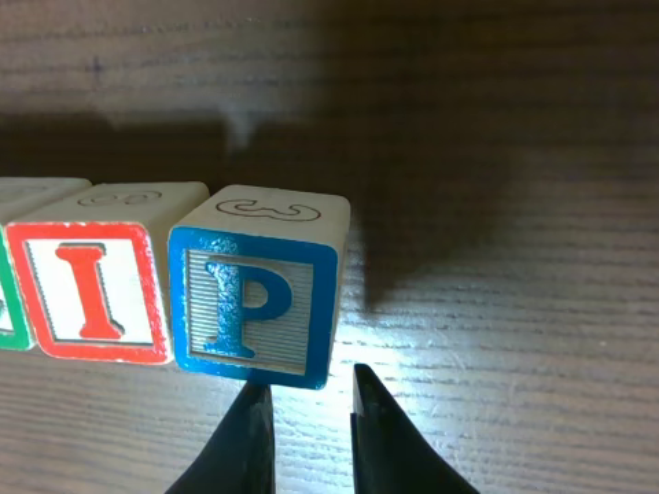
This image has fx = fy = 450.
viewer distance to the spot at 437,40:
9 centimetres
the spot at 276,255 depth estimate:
7 centimetres
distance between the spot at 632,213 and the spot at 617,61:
3 centimetres
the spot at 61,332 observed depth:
8 centimetres
